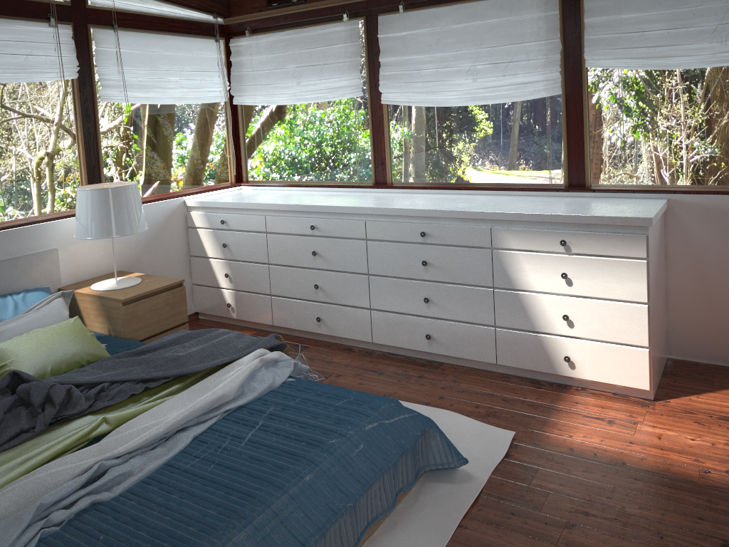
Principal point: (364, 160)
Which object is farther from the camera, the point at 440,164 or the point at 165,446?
the point at 440,164

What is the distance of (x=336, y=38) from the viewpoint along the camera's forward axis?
174 inches

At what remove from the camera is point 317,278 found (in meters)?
3.90

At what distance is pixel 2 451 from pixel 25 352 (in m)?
0.73

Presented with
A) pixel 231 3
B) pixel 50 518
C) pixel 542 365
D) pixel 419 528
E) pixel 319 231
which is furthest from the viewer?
pixel 231 3

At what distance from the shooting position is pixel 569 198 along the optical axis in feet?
11.6

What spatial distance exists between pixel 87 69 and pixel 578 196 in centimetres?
314

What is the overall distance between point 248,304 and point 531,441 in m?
2.21

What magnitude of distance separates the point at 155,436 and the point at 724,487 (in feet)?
6.70

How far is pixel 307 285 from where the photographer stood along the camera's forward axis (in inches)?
156

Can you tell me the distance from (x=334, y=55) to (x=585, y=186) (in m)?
1.93

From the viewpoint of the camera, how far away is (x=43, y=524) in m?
1.74

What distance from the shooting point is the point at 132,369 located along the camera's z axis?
253 cm

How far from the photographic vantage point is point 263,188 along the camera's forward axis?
4.86m

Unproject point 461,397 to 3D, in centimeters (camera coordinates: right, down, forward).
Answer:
(48, 117, 309)

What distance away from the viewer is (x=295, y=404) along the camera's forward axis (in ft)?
8.06

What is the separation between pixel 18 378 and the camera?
240 cm

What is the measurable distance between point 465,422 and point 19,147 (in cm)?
289

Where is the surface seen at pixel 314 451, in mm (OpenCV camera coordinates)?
(-170, 984, 2105)

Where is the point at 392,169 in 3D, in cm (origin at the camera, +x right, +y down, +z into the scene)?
(20, 6, 437)

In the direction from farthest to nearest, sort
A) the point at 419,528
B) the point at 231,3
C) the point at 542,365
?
1. the point at 231,3
2. the point at 542,365
3. the point at 419,528

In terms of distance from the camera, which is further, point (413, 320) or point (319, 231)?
point (319, 231)

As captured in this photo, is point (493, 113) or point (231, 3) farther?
point (231, 3)
